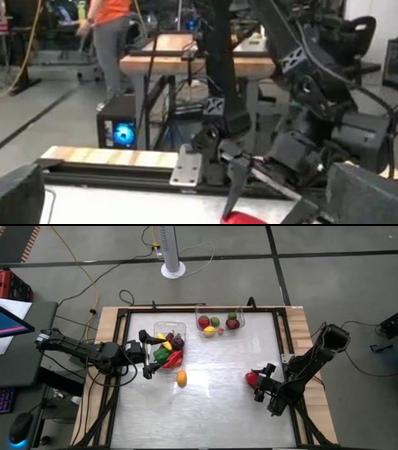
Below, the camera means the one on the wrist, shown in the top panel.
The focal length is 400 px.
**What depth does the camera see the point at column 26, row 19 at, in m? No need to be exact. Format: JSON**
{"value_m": 3.69}

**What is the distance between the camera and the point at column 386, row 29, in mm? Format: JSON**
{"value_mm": 4280}

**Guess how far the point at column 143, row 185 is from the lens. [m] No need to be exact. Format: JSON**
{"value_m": 0.74}

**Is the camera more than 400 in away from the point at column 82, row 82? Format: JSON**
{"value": false}

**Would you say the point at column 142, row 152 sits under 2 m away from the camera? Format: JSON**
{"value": true}

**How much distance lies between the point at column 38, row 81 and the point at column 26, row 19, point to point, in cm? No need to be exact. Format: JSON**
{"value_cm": 114}

